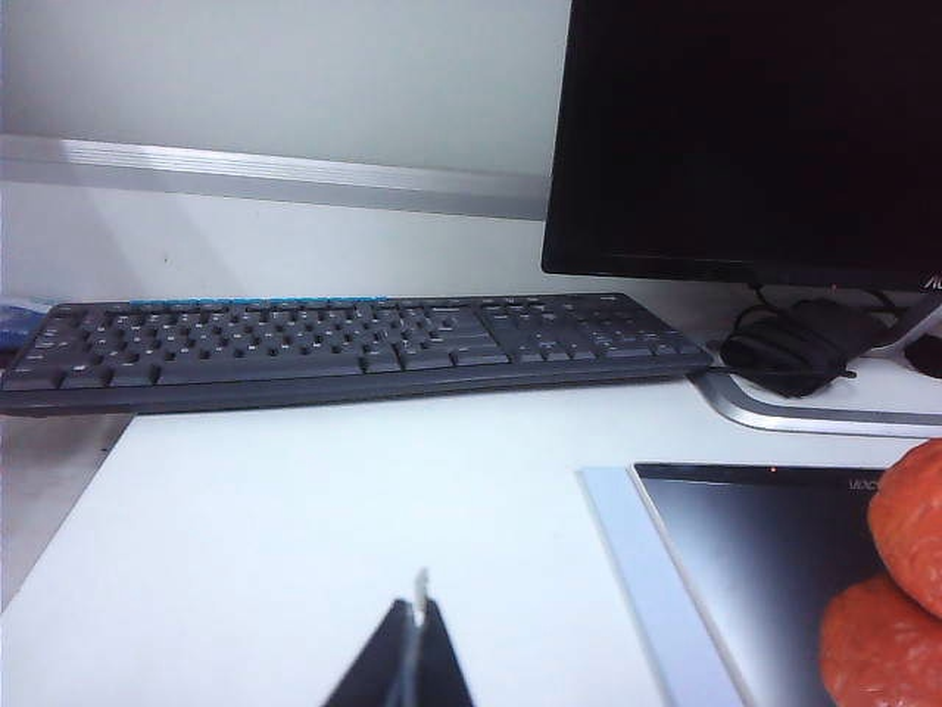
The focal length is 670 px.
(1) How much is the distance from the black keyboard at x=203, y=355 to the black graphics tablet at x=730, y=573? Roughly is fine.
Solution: ~32 cm
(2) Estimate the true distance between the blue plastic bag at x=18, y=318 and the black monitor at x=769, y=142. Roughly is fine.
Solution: ~57 cm
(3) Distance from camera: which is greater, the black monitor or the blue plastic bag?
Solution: The blue plastic bag
